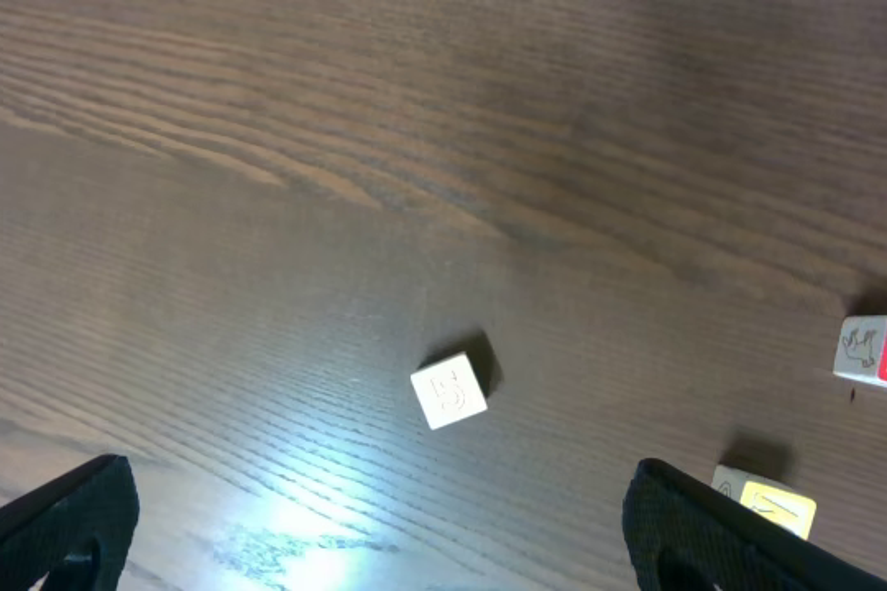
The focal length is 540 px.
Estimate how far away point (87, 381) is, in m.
0.340
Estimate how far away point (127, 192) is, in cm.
34.4
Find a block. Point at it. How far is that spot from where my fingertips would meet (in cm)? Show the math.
Where the fingertips would meet: pixel (370, 485), depth ≈ 9.5 cm
Block: pixel (449, 393), depth ≈ 27.0 cm
Ahead = object depth - fingertip depth = 27.0 - 9.5 = 17.5 cm
Right of the fingertips ≈ 3.8 cm
Down from the fingertips ≈ 1.5 cm
Distance = √(ahead² + right² + down²) = √(17.5² + 3.8² + 1.5²) = 18.0 cm
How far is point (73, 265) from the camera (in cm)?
34.7
